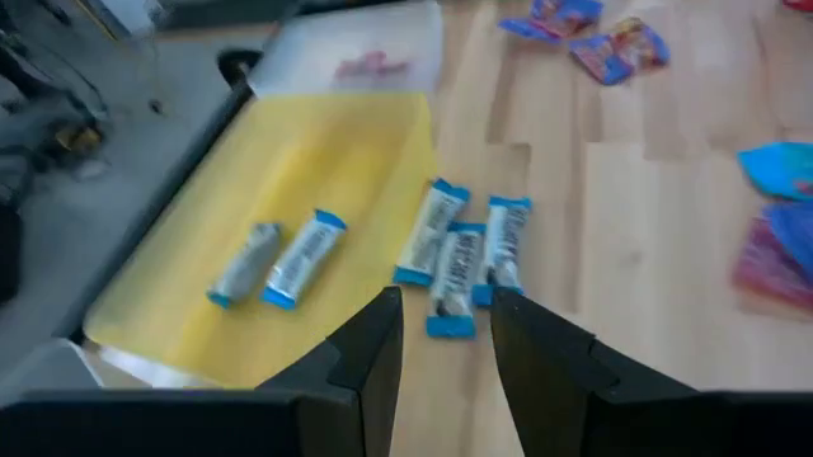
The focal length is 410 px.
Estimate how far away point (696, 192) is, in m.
0.29
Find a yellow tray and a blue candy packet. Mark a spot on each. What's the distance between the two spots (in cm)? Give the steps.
Yellow tray: pixel (328, 152), depth: about 42.5 cm
Blue candy packet: pixel (625, 51), depth: about 39.2 cm
Difference in the image plane: about 30.6 cm
Depth difference = 42.5 - 39.2 = 3.3 cm
Straight-line distance = sqrt(difference in the image plane^2 + depth difference^2) = sqrt(30.6^2 + 3.3^2) = 30.8 cm
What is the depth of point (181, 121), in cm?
237.5
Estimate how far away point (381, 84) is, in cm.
38.2
